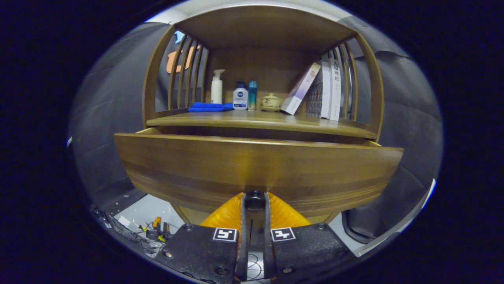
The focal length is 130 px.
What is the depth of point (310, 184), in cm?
14.2
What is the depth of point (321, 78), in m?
0.326
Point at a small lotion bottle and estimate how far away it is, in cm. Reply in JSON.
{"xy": [240, 96], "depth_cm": 47.1}
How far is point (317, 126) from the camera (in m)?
0.196
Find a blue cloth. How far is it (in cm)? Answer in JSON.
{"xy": [208, 106], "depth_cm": 38.9}
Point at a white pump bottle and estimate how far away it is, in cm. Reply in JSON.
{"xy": [217, 87], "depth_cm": 42.3}
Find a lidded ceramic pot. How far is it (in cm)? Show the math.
Location: (270, 101)
Opposite edges: (261, 101), (281, 103)
Size in pixels = √((281 - 261)² + (103 - 101)²) = 20 px
Physical size ≈ 7.4 cm
Depth = focal length · physical size / size in pixels = 130 · 7.4 / 20 = 48.1 cm
